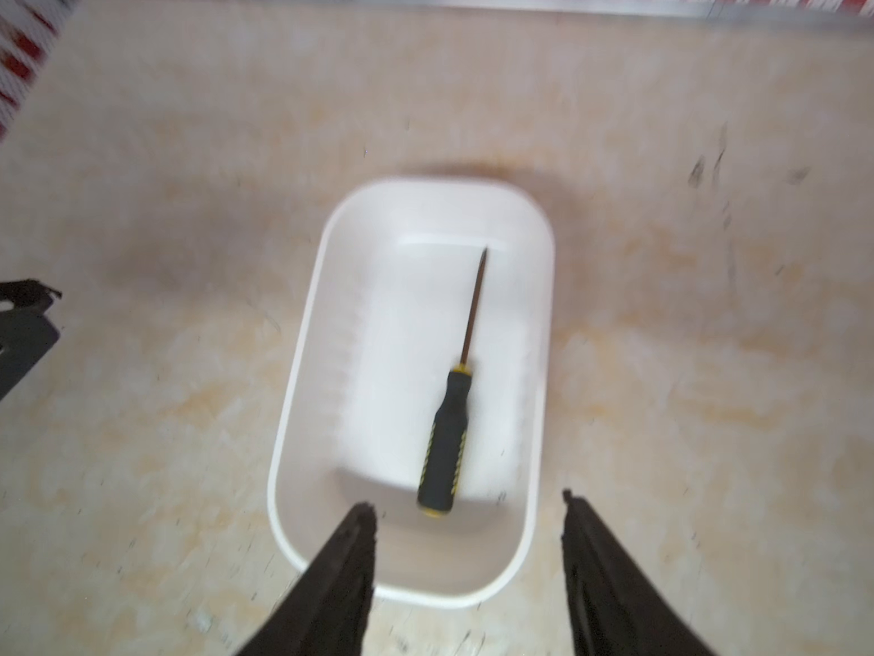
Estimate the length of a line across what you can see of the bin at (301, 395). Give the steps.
Physical span ≈ 16.5 cm
Opposite edges: (289, 379), (545, 401)
Span in pixels = √((545 − 289)² + (401 − 379)²) = 257 px
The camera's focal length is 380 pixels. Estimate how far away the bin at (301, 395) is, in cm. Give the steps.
Depth = focal length × physical span ÷ span in pixels = 380 × 16.5 ÷ 257 = 24.4 cm
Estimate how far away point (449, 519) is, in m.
0.272
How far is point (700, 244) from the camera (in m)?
0.294
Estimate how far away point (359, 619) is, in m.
0.087
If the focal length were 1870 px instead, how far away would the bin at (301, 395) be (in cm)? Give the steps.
Depth = focal length × physical span ÷ span in pixels = 1870 × 16.5 ÷ 257 = 120.1 cm
